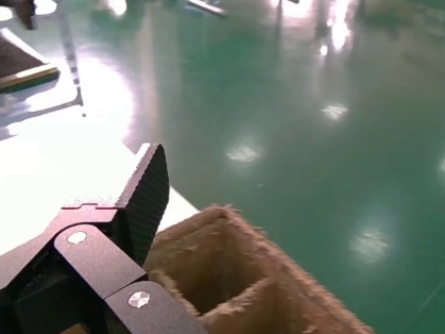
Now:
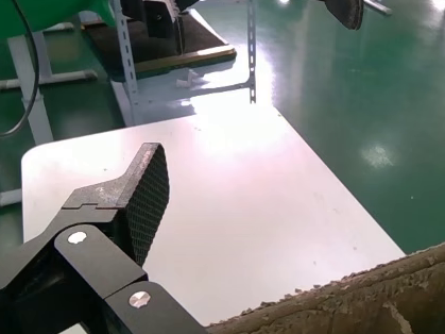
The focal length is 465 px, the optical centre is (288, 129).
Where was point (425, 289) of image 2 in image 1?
[195, 251]
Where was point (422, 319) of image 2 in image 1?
[202, 280]
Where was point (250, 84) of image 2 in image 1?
[78, 101]
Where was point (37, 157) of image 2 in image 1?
out of view
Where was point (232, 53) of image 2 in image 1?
[54, 72]
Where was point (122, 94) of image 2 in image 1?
out of view
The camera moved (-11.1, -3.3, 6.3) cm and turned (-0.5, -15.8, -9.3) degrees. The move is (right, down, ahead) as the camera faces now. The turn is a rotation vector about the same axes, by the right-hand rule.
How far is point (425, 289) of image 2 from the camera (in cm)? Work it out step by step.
Same point in image 1: (195, 251)
Lens distortion: small
Corrected for the turn = (195, 251) rotated by (0.5, 15.8, 9.3) degrees = (306, 238)
Shift in x = 306 − 425 = -119 px
Pixels from centre = 306 − 288 = 18 px
Depth = (focal length × move right − pixels from centre × move ahead) / shift = (465 × (-11.1) − 18 × 6.3) / (-119) = (-5161.5 − 113.4) / (-119) = -5274.9 / (-119) = 44.3 cm
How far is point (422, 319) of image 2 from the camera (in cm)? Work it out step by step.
Same point in image 1: (202, 280)
Lens distortion: small
Corrected for the turn = (202, 280) rotated by (0.5, 15.8, 9.3) degrees = (308, 267)
Shift in x = 308 − 422 = -114 px
Pixels from centre = 308 − 288 = 20 px
Depth = (focal length × move right − pixels from centre × move ahead) / shift = (465 × (-11.1) − 20 × 6.3) / (-114) = (-5161.5 − 126) / (-114) = -5287.5 / (-114) = 46.4 cm
